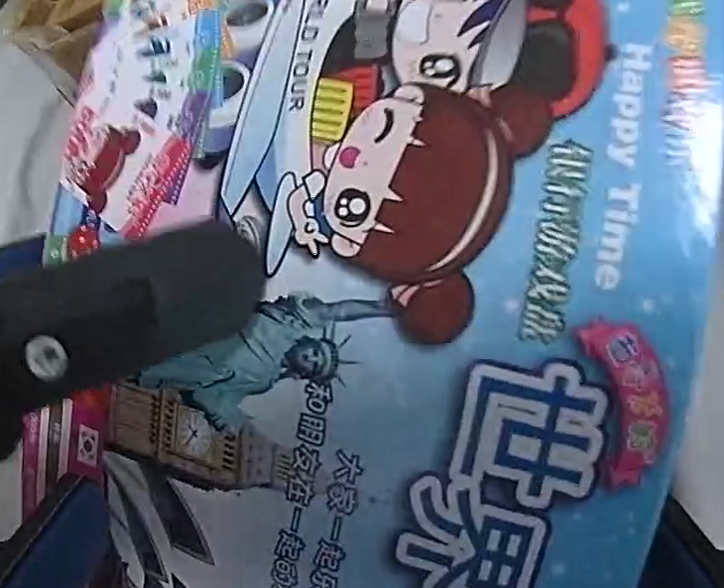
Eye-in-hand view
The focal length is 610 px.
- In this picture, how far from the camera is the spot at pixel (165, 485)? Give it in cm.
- about 12.0 cm
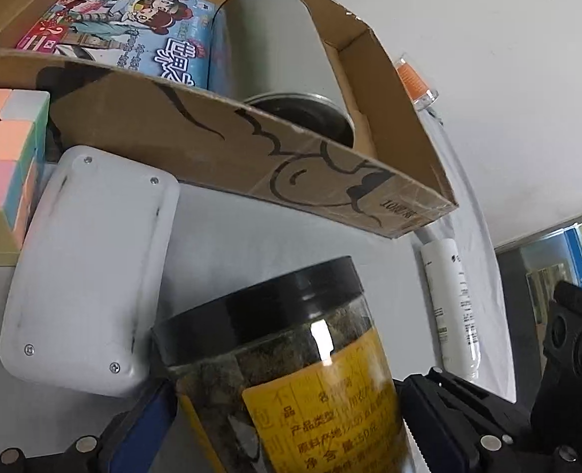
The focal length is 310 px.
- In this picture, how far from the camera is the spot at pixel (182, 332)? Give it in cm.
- about 8.7 cm
